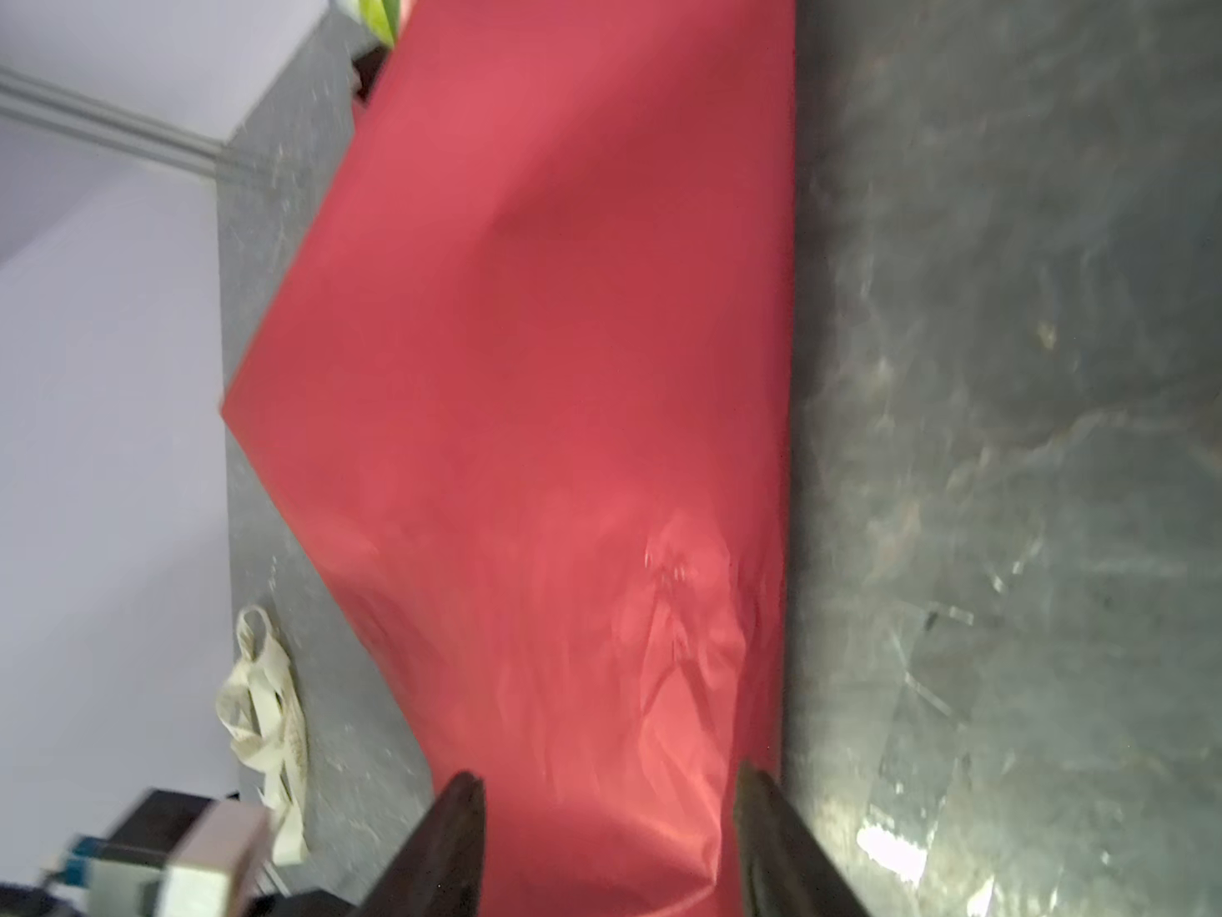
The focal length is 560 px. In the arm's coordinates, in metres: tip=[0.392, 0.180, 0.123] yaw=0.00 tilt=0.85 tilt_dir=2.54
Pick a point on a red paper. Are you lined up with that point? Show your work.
Red paper: pixel (575, 676)
Going straight down, the gripper lands at: (846, 644)
Error right in the image: about -0.095 m
Error up in the image: about -0.025 m
Image right, in the arm's axes = (cos(yaw), sin(yaw)) = (cos(0.00), sin(0.00)) = (1.000, 0.000)
Image up, in the arm's axes = (-sin(yaw), cos(yaw)) = (0.000, 1.000)
Move = error right * image right + error up * image up = -0.095 * (1.000, 0.000) + (-0.025) * (0.000, 1.000) = (-0.095, -0.025) m
Target = tip + move = (0.392, 0.180) + (-0.095, -0.025) = (0.297, 0.155) m
Distance to move = sqrt((-0.095)^2 + (-0.025)^2) = 0.098 m
Lined up (within 0.02 m)? 0.098 >= 0.02, so no
